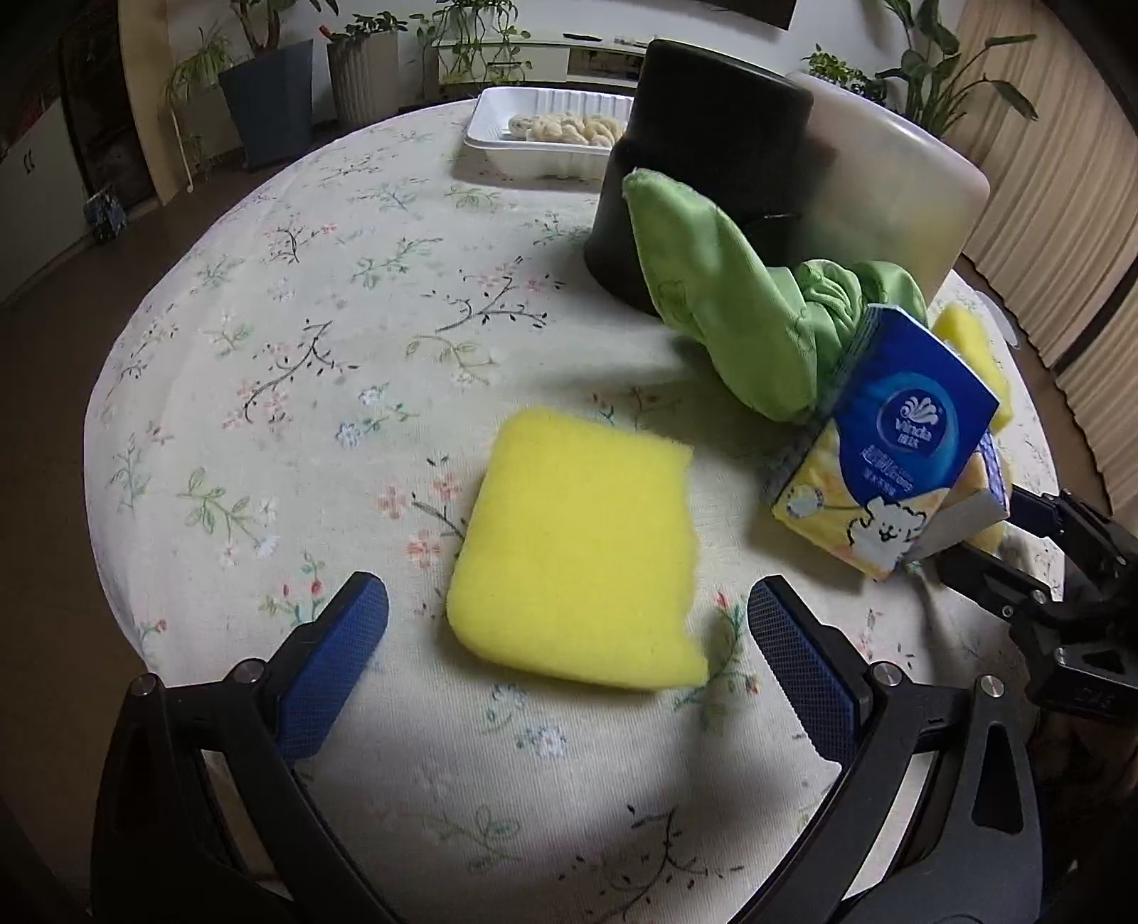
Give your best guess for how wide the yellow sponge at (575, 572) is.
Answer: About 2.3 in
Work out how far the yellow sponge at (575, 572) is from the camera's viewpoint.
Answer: About 3.9 in
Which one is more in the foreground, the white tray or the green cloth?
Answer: The green cloth
